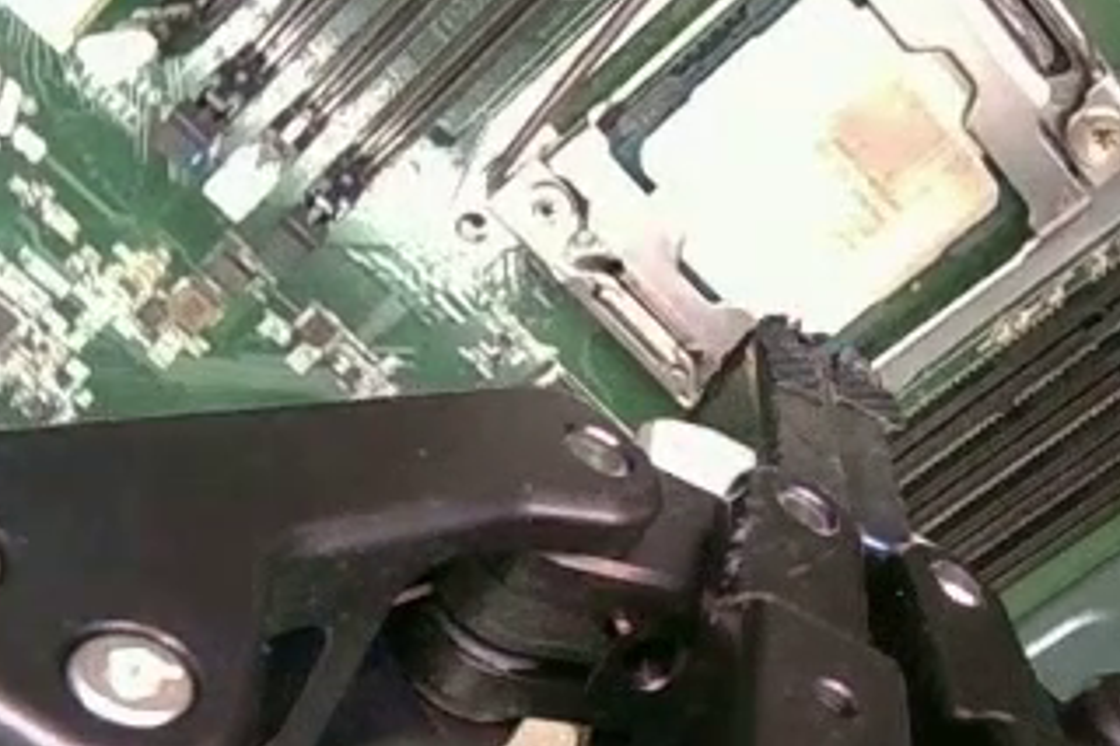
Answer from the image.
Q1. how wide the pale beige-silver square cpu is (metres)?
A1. 0.045 meters.

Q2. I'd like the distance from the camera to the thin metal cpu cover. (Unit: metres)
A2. 0.214 meters.

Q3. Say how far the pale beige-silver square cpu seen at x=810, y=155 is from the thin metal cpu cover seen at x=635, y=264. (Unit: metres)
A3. 0.031 meters.

